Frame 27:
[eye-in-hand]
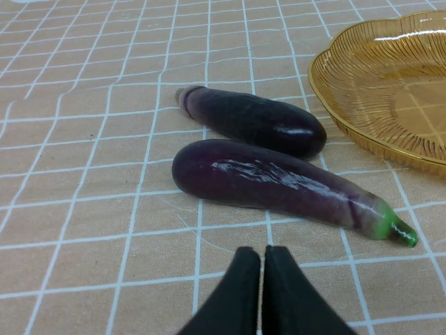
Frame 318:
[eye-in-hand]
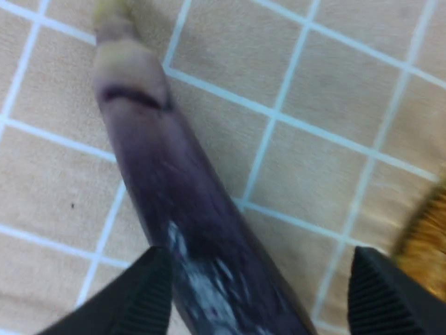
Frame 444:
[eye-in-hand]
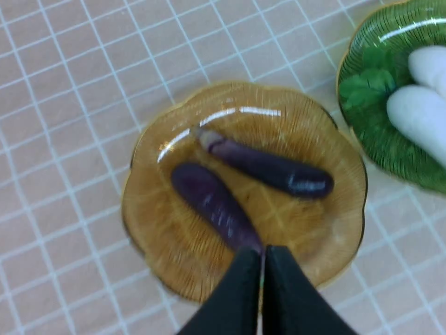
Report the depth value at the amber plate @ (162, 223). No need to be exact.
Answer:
About 17 in from the camera.
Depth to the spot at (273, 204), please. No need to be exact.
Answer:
About 18 in.
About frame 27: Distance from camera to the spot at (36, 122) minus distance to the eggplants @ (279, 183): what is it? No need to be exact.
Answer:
About 6 in.
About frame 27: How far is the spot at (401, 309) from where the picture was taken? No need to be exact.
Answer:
The camera is 9 in from the spot at (401, 309).
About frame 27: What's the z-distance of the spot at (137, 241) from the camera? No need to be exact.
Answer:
It's about 12 in away.
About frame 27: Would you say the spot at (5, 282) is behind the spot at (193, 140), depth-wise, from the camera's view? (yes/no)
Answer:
no
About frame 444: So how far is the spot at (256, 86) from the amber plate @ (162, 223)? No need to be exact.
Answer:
roughly 7 in
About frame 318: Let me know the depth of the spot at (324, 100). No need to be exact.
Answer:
Its depth is about 8 in.
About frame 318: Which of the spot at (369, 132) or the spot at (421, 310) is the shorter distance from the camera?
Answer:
Looks like the spot at (421, 310).
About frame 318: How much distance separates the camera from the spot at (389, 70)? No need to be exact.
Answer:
I'd say 8 in.
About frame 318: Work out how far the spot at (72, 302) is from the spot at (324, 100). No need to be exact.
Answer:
~6 in
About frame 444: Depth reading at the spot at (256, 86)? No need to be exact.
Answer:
It's 18 in away.
